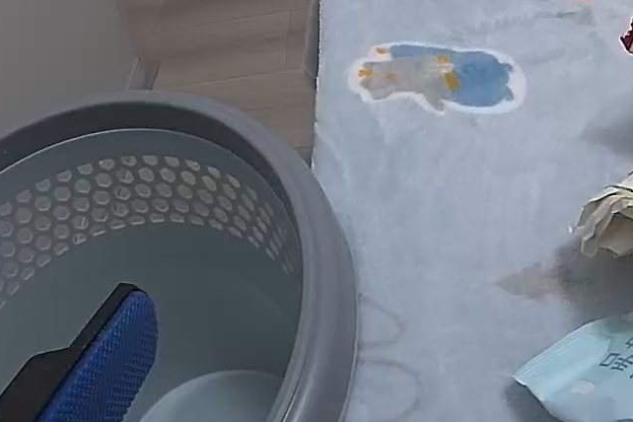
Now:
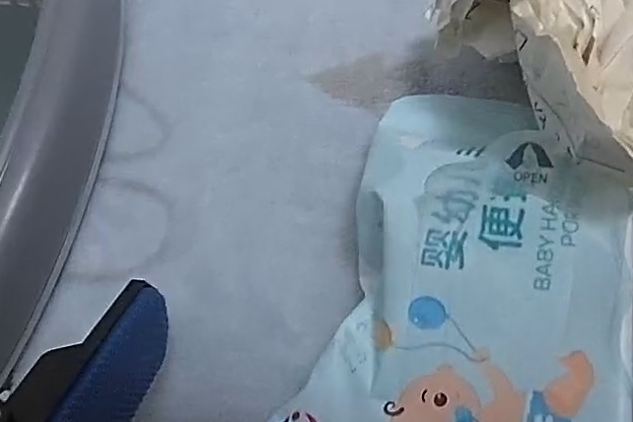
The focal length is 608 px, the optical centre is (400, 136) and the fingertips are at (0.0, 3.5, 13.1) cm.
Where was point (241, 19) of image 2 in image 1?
[436, 249]
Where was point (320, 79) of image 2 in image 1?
[501, 284]
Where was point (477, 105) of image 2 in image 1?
[610, 289]
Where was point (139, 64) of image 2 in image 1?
[368, 282]
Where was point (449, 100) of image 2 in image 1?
[589, 286]
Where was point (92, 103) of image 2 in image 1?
[350, 311]
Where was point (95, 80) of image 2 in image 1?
[349, 295]
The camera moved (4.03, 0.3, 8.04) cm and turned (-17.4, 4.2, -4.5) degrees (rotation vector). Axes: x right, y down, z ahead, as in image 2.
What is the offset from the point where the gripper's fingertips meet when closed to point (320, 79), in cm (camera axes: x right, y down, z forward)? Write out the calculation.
Match in image 1: (501, 284)
Lens distortion: small
Corrected for the turn = (501, 284) rotated by (17.4, -4.2, 4.5) degrees = (449, 102)
Disparity in x = 449 - 320 = 129 px
Pixels from centre = 449 - 400 = 49 px
Depth = (focal length * move right - pixels from centre * move ahead) / disparity = (608 * 4.03 - 49 * 8.04) / 129 = (2450.24 - 393.96) / 129 = 2056.28 / 129 = 15.9 cm
Right of the camera = (x - centre x) * depth / focal length = (320 - 400) * 15.9 / 608 = -2.1 cm
Down from the camera = (y - centre y) * depth / focal length = (79 - 136) * 15.9 / 608 = -1.5 cm
From the fingertips = (right, down, depth) - fingertips = (-2.1, -1.5, 15.9) - (0.0, 3.5, 13.1) = (-2.1, -5.0, 2.8) cm
If I closed now, would that point be between the fingertips? no
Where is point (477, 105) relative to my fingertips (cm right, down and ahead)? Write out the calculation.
Match in image 1: (610, 289)
Lens distortion: too large to triangulate
Depth by eye ~ 13.7 cm
Right of the camera = (x - centre x) * depth / focal length = (477 - 400) * 13.7 / 608 = 1.7 cm
Down from the camera = (y - centre y) * depth / focal length = (105 - 136) * 13.7 / 608 = -0.7 cm
From the fingertips = (right, down, depth) - fingertips = (1.7, -0.7, 13.7) - (0.0, 3.5, 13.1) = (1.7, -4.2, 0.6) cm
If I closed now, would that point be between the fingertips? no
